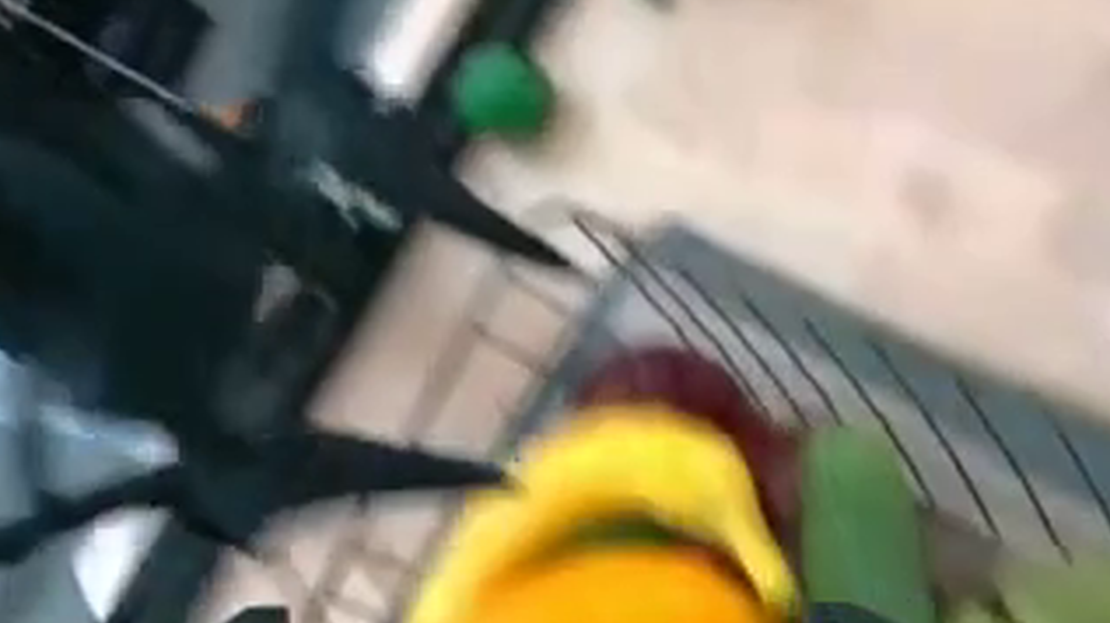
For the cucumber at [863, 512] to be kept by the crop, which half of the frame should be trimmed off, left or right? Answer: Left.
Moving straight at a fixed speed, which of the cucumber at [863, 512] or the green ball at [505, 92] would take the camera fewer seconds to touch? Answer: The cucumber.
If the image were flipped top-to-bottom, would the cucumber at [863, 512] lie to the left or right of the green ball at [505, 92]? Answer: Right.
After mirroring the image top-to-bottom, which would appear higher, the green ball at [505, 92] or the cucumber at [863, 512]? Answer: The cucumber.
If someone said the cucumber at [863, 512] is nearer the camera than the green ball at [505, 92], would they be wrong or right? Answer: Right.
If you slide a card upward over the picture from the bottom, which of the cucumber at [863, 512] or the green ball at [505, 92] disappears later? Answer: The green ball.
